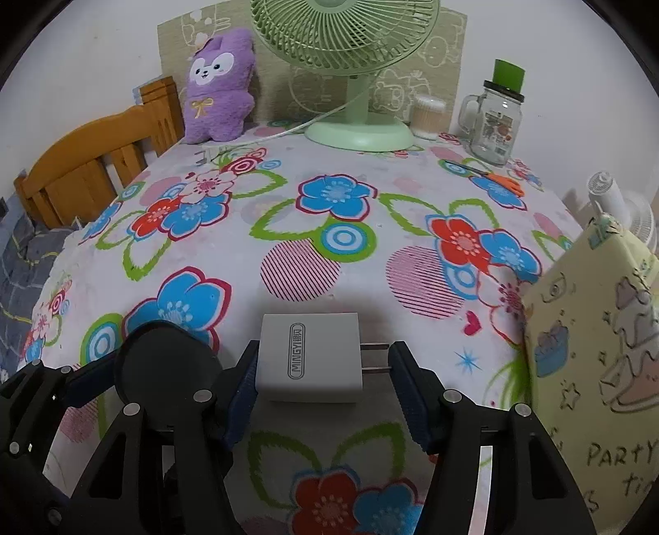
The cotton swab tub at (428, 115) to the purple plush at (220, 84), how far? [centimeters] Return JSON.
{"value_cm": 34.5}
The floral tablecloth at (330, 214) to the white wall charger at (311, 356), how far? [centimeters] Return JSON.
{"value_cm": 14.0}
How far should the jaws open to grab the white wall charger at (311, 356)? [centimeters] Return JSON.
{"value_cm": 4.5}
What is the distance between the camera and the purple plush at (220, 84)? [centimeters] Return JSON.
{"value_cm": 28.4}
